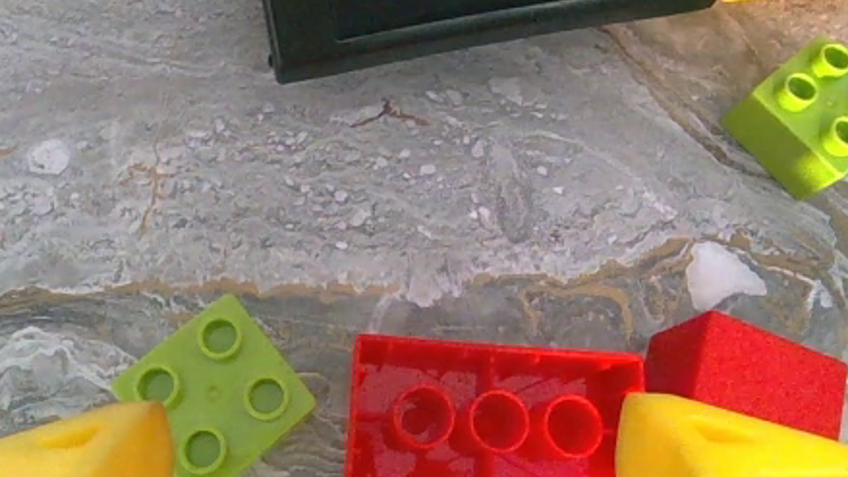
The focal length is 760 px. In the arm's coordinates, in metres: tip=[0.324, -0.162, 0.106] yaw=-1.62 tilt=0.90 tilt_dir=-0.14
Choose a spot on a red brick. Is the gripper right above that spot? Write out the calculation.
Red brick: pixel (497, 420)
Spot straight below the gripper: (354, 473)
Error right in the picture: about 0.030 m
Error up in the picture: about 0.012 m
Picture right, in the arm's axes = (cos(yaw), sin(yaw)) = (cos(-1.62), sin(-1.62)) = (-0.049, -0.999)
Picture up, in the arm's axes = (-sin(yaw), cos(yaw)) = (0.999, -0.049)
Move = error right * picture right + error up * picture up = 0.030 * (-0.049, -0.999) + 0.012 * (0.999, -0.049) = (0.011, -0.031) m
Target = tip + move = (0.324, -0.162) + (0.011, -0.031) = (0.335, -0.193) m
Distance to move = sqrt(0.011^2 + (-0.031)^2) = 0.033 m
Lined up (within 0.02 m)? 0.033 >= 0.02, so no
